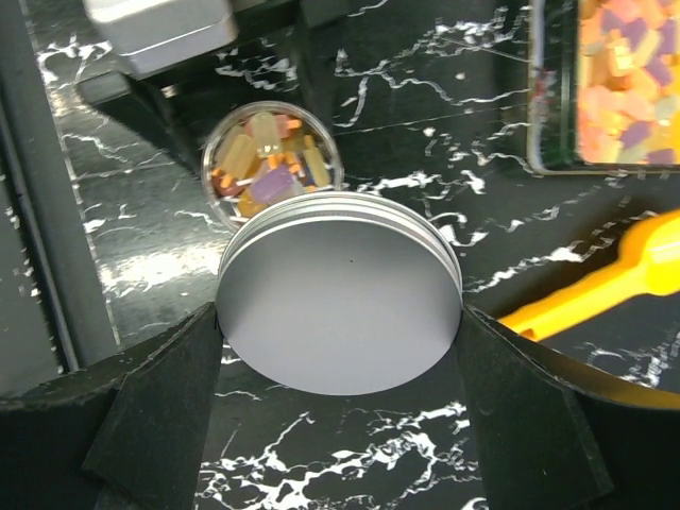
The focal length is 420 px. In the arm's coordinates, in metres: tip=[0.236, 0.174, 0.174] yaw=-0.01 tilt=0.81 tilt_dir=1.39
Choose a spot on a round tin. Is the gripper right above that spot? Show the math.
Round tin: pixel (338, 302)
Where the gripper would land: (339, 313)
Offset right in the picture ≈ -0.003 m
Offset up in the picture ≈ 0.007 m
Picture right, in the arm's axes = (cos(yaw), sin(yaw)) = (cos(-0.01), sin(-0.01)) = (1.000, -0.010)
Picture up, in the arm's axes = (-sin(yaw), cos(yaw)) = (0.010, 1.000)
Move = offset right * picture right + offset up * picture up = -0.003 * (1.000, -0.010) + 0.007 * (0.010, 1.000) = (-0.003, 0.007) m
Goal = tip + move = (0.236, 0.174) + (-0.003, 0.007) = (0.233, 0.181) m
Distance to move = sqrt((-0.003)^2 + 0.007^2) = 0.008 m
Lined up (within 0.02 m)? 0.008 < 0.02, so yes
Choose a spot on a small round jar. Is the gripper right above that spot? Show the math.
Small round jar: pixel (244, 183)
Where the gripper would land: (339, 313)
Offset right in the picture ≈ -0.040 m
Offset up in the picture ≈ 0.059 m
Picture right, in the arm's axes = (cos(yaw), sin(yaw)) = (cos(-0.01), sin(-0.01)) = (1.000, -0.010)
Picture up, in the arm's axes = (-sin(yaw), cos(yaw)) = (0.010, 1.000)
Move = offset right * picture right + offset up * picture up = -0.040 * (1.000, -0.010) + 0.059 * (0.010, 1.000) = (-0.039, 0.059) m
Goal = tip + move = (0.236, 0.174) + (-0.039, 0.059) = (0.197, 0.233) m
Distance to move = sqrt((-0.039)^2 + 0.059^2) = 0.071 m
Lined up (within 0.02 m)? 0.071 >= 0.02, so no
